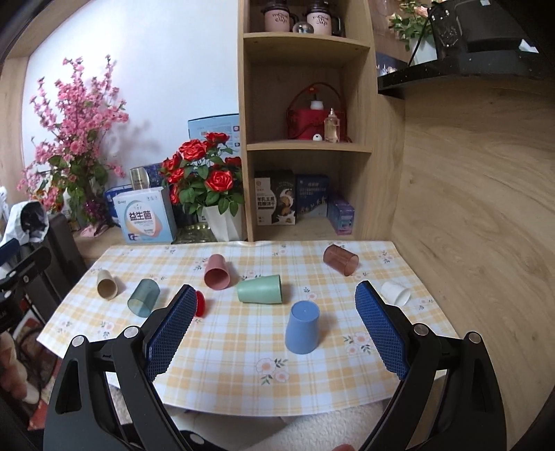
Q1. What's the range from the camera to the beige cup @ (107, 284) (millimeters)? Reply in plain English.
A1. From where the picture was taken, the beige cup @ (107, 284) is about 507mm away.

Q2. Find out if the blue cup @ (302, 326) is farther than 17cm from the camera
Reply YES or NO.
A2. YES.

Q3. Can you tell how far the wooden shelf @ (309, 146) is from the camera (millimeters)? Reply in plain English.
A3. The wooden shelf @ (309, 146) is at a depth of 607mm.

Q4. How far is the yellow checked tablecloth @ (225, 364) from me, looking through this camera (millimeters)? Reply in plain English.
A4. The distance from the camera to the yellow checked tablecloth @ (225, 364) is 357mm.

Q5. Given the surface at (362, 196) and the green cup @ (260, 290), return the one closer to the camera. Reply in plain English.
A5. Of the surface at (362, 196) and the green cup @ (260, 290), nearest the camera position is the green cup @ (260, 290).

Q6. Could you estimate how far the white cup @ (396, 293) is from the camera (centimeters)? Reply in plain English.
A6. The estimated depth of the white cup @ (396, 293) from the camera is 44.5cm.

